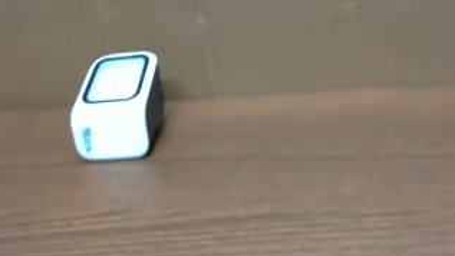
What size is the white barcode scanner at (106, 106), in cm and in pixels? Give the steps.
Real size ≈ 10.5 cm
Edge pixels: (73, 106), (162, 106)
Size in the image = 162 - 73 = 89 px
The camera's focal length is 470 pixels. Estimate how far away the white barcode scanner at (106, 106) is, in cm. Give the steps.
Distance = focal length · real size / size in the image = 470 · 10.5 / 89 = 55.4 cm
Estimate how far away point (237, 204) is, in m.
0.428
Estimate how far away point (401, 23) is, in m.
0.567
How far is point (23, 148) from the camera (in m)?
0.605
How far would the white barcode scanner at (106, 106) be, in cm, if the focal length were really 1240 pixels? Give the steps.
Distance = focal length · real size / size in the image = 1240 · 10.5 / 89 = 146.3 cm
